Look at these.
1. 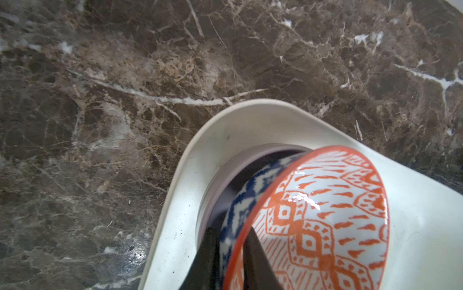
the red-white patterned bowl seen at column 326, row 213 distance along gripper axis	40 millimeters
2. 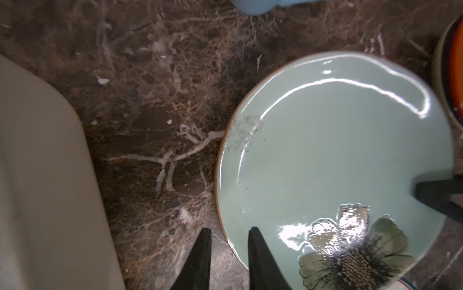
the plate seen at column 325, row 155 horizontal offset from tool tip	right by 88 millimeters
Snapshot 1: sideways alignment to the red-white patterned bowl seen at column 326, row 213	right by 86 millimeters
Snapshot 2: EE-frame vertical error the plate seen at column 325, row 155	up by 14 millimeters
